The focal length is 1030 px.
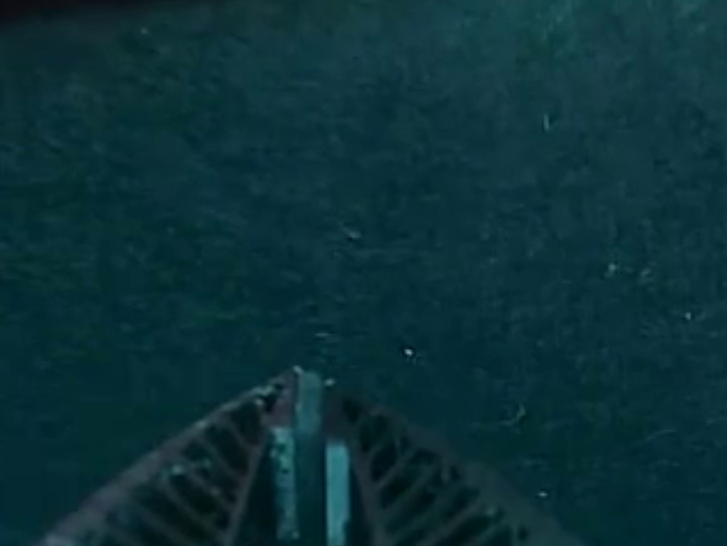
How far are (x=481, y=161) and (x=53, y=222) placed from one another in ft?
0.24

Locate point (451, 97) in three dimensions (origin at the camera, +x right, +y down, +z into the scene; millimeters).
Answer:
(15, -30, 175)

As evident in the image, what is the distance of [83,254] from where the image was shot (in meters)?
0.18

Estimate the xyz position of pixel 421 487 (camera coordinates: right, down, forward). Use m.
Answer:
(0.006, 0.023, 0.113)

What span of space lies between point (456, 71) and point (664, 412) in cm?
7.3

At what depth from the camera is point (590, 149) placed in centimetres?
17.7

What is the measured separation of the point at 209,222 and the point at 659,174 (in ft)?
0.26

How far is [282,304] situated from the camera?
0.18m

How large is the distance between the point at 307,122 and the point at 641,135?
58 millimetres

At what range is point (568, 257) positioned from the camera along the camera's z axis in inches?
7.16

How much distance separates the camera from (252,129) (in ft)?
0.58

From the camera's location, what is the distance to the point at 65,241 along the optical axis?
0.18 meters

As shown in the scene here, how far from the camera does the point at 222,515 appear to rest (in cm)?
10.8

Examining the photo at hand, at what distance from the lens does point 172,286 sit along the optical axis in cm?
18.2

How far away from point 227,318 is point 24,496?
5.0 centimetres

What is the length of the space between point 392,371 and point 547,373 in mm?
28

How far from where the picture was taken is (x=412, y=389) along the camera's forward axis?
0.19 m

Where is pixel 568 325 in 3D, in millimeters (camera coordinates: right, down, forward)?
(37, 9, 185)
